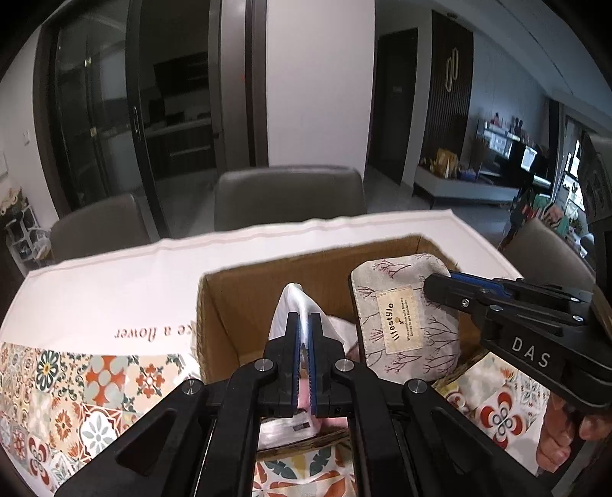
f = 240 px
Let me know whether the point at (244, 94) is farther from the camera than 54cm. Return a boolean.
True
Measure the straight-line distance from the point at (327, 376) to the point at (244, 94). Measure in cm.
Roughly 137.1cm.
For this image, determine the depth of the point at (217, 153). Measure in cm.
Roughly 134.6cm.
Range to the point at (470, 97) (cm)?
Roughly 170.0cm.
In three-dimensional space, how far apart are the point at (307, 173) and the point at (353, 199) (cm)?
Roughly 13.1cm.
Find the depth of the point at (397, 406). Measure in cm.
Roughly 6.3cm.
